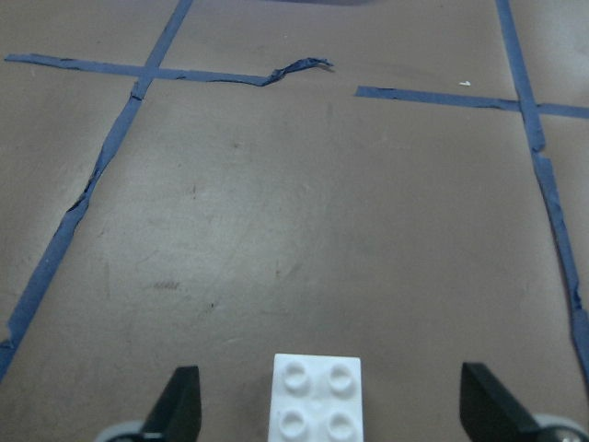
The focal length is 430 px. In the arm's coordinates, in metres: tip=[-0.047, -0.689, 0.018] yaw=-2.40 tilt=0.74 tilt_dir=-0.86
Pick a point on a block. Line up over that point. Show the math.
Block: at (316, 411)
Spot straight below the gripper: (327, 375)
Gap right in the image: about -0.006 m
Gap up in the image: about -0.015 m
Image right, in the arm's axes = (cos(yaw), sin(yaw)) = (cos(-2.40), sin(-2.40)) = (-0.737, -0.675)
Image up, in the arm's axes = (-sin(yaw), cos(yaw)) = (0.675, -0.737)
Move = gap right * image right + gap up * image up = -0.006 * (-0.737, -0.675) + (-0.015) * (0.675, -0.737) = (-0.006, 0.015) m
Goal = tip + move = (-0.047, -0.689) + (-0.006, 0.015) = (-0.053, -0.674) m
Length of the move = sqrt((-0.006)^2 + 0.015^2) = 0.016 m
Lined up before moving (within 0.02 m)? 0.016 < 0.02, so yes
